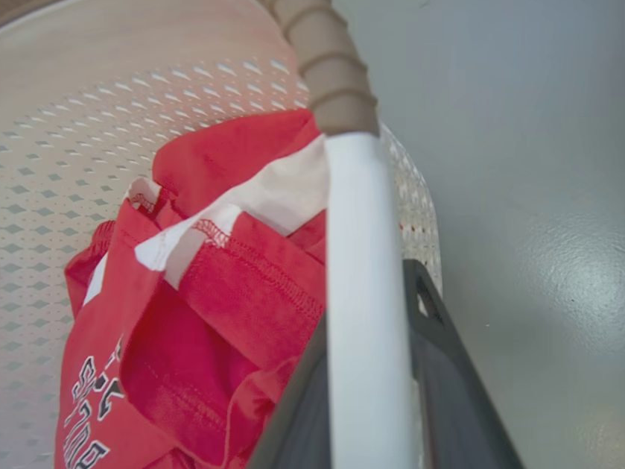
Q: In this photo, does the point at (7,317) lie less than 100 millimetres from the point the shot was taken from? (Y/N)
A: N
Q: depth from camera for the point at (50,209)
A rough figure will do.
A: I'd estimate 250 millimetres.
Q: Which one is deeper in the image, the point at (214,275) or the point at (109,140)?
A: My answer is the point at (109,140).
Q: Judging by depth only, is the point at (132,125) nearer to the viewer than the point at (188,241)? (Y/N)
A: N
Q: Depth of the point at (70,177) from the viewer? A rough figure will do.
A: 247 millimetres, roughly.
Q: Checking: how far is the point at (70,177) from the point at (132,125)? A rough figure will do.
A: Approximately 61 millimetres.
